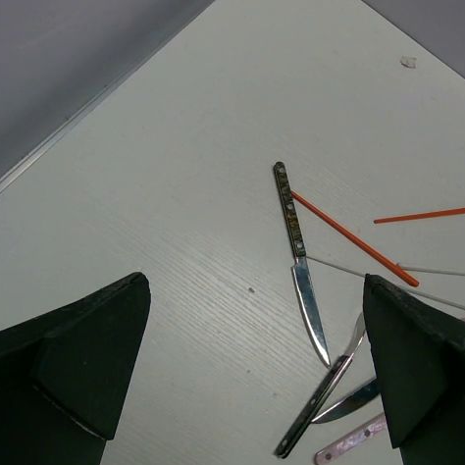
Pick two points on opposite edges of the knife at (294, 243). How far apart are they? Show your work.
True size ≈ 22.2 cm
Endpoints: (277, 163), (320, 358)
Size in pixels = √((320 - 277)² + (358 - 163)²) = 200 px
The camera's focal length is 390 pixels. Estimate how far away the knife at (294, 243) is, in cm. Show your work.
Depth = focal length · true size / size in pixels = 390 · 22.2 / 200 = 43.3 cm
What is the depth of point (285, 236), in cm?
43.0
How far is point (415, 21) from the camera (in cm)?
59.2
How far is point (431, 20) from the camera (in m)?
0.579
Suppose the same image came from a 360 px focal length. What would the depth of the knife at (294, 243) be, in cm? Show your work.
Depth = focal length · true size / size in pixels = 360 · 22.2 / 200 = 40.0 cm
